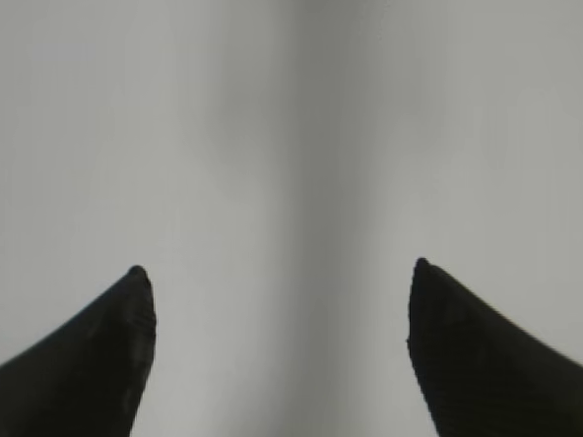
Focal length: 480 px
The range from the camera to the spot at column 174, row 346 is 27.8 cm.
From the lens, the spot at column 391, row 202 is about 27.5 cm away.
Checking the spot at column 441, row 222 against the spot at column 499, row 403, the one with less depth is the spot at column 499, row 403.
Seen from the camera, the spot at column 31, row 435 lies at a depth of 6.5 cm.
